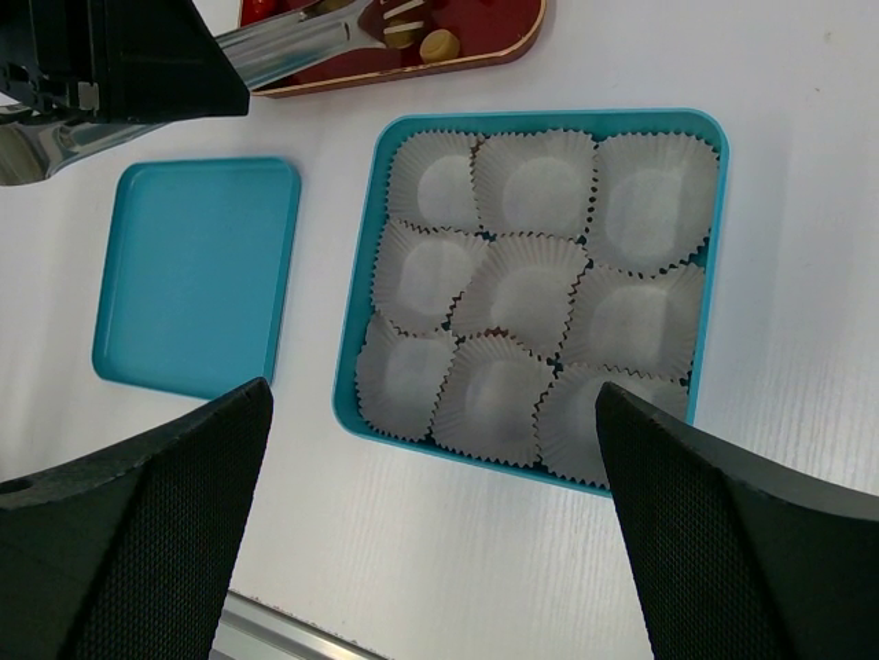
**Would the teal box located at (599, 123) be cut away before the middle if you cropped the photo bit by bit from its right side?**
Yes.

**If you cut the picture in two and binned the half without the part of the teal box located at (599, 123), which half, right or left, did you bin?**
Left.

